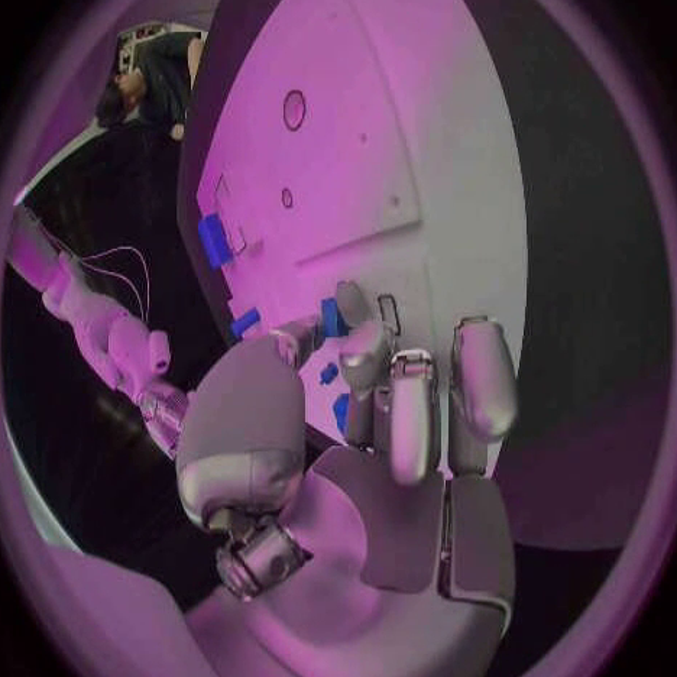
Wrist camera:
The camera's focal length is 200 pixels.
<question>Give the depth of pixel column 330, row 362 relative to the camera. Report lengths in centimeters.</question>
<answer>19.8</answer>
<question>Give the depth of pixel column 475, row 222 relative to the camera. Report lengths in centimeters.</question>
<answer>7.3</answer>
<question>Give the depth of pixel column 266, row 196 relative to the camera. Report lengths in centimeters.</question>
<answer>14.7</answer>
